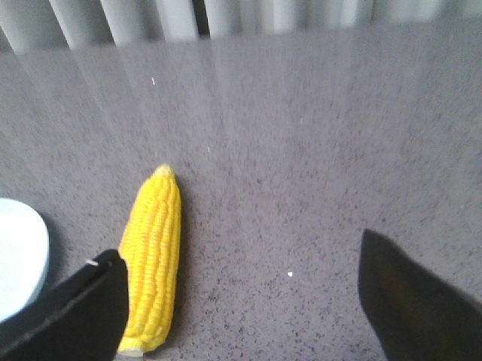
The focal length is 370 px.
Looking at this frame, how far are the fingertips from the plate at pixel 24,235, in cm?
roughly 32.5 centimetres
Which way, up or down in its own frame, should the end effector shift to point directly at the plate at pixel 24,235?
Go down.
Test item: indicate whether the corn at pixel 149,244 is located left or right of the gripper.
Pretty sure it's left.
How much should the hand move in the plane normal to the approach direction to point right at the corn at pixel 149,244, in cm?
You'd move 7.4 centimetres left and 8.5 centimetres down.
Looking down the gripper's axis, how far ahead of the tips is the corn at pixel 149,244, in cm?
The corn at pixel 149,244: 15.5 centimetres.
